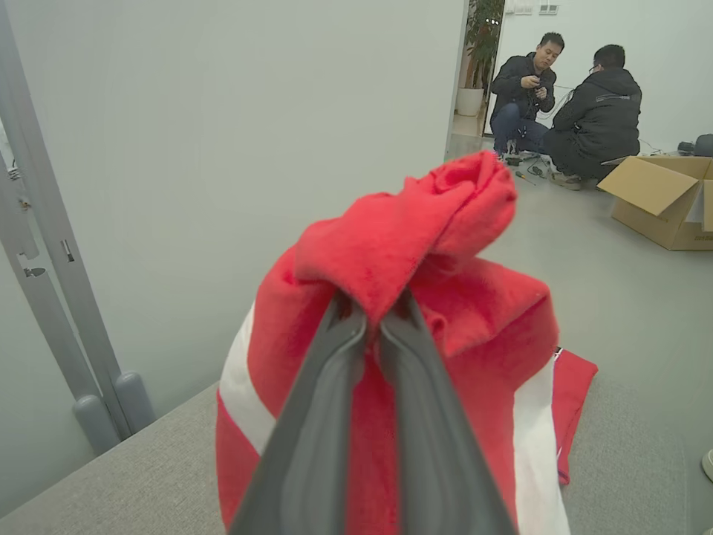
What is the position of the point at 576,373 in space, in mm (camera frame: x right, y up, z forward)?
(319, -154, 519)

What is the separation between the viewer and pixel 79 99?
1.451ft

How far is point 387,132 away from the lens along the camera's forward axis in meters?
0.914

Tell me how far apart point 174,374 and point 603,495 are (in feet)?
2.308

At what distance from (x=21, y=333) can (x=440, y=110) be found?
1.025 meters

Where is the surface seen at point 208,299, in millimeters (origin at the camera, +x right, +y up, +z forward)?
(-288, -62, 702)

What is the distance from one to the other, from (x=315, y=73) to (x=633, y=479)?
0.788 meters

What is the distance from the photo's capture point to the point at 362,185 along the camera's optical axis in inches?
35.65

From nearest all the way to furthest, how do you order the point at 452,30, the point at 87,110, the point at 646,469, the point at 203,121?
1. the point at 646,469
2. the point at 87,110
3. the point at 203,121
4. the point at 452,30

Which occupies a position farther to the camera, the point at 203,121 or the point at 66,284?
the point at 203,121

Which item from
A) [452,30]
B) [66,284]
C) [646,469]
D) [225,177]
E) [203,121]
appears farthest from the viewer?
[452,30]

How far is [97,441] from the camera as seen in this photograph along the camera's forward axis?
0.617 m

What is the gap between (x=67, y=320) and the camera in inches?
20.80

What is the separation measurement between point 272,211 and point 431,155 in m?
0.582

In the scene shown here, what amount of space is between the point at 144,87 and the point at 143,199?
6.38 inches

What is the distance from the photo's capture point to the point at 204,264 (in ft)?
2.184

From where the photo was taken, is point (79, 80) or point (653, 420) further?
point (653, 420)

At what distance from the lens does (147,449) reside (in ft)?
1.268

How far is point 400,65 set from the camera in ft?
2.690

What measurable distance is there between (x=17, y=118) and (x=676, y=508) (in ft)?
2.840

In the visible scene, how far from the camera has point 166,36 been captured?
483mm

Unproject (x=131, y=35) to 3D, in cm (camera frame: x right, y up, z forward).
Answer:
(-29.6, 30.5, 45.2)

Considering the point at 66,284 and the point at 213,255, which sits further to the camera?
the point at 213,255
